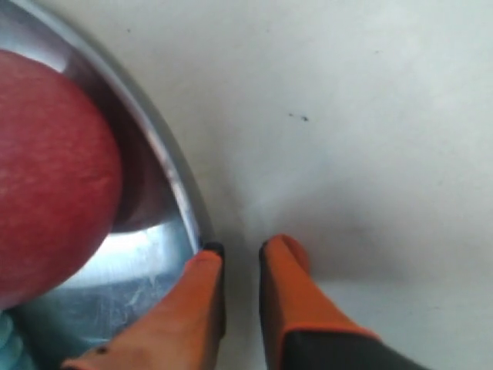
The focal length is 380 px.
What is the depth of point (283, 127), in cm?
12.8
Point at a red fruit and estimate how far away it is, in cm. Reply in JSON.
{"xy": [60, 169], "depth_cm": 10.4}
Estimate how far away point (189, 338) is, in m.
0.067
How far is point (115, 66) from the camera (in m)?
0.140
